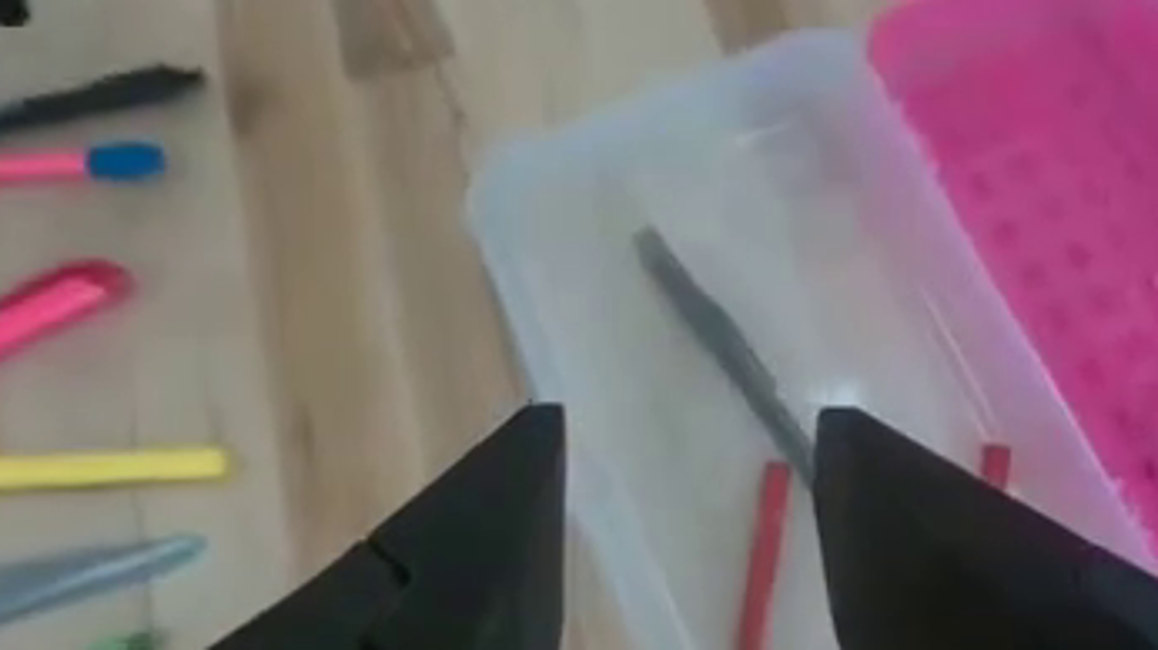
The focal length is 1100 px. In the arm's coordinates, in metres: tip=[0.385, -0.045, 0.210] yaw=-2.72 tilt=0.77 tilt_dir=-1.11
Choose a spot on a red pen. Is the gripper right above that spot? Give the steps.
Red pen: at (754, 611)
Spot straight below the gripper: (653, 640)
Gap right in the picture ≈ 0.029 m
Gap up in the picture ≈ 0.008 m
Picture right, in the arm's axes = (cos(yaw), sin(yaw)) = (cos(-2.72), sin(-2.72)) = (-0.912, -0.409)
Picture up, in the arm's axes = (-sin(yaw), cos(yaw)) = (0.409, -0.912)
Move = gap right × picture right + gap up × picture up = 0.029 × (-0.912, -0.409) + 0.008 × (0.409, -0.912) = (-0.023, -0.019) m
New position = tip + move = (0.385, -0.045) + (-0.023, -0.019) = (0.362, -0.064) m
Distance to move = √((-0.023)² + (-0.019)²) = 0.030 m
Lined up (within 0.02 m)? 0.030 ≥ 0.02, so no
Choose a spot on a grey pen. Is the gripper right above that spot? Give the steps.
Grey pen: at (717, 343)
Spot straight below the gripper: (653, 640)
Gap right in the picture ≈ 0.021 m
Gap up in the picture ≈ 0.088 m
Picture right, in the arm's axes = (cos(yaw), sin(yaw)) = (cos(-2.72), sin(-2.72)) = (-0.912, -0.409)
Picture up, in the arm's axes = (-sin(yaw), cos(yaw)) = (0.409, -0.912)
Move = gap right × picture right + gap up × picture up = 0.021 × (-0.912, -0.409) + 0.088 × (0.409, -0.912) = (0.017, -0.089) m
New position = tip + move = (0.385, -0.045) + (0.017, -0.089) = (0.402, -0.134) m
Distance to move = √(0.017² + (-0.089)²) = 0.091 m
Lined up (within 0.02 m)? 0.091 ≥ 0.02, so no
